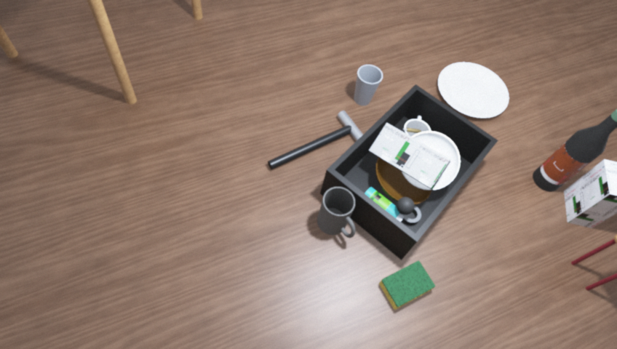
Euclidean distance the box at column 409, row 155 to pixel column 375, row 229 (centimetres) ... 19.7
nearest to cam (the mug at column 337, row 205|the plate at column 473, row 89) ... mug
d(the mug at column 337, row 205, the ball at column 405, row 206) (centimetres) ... 16.6
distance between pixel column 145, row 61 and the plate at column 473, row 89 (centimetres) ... 99.5
